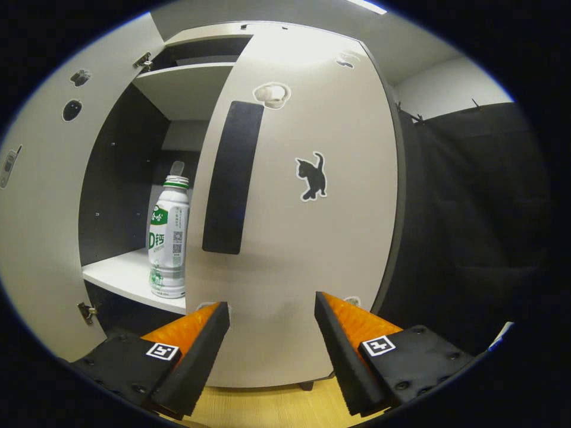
Q: How far back from the lens is the spot at (235, 271)?
A: 0.159 meters.
Q: Work out whether the spot at (150, 115) or the spot at (177, 155) is the more distant one.
A: The spot at (177, 155).
Q: Camera distance of the spot at (267, 175)?
A: 0.162 meters.
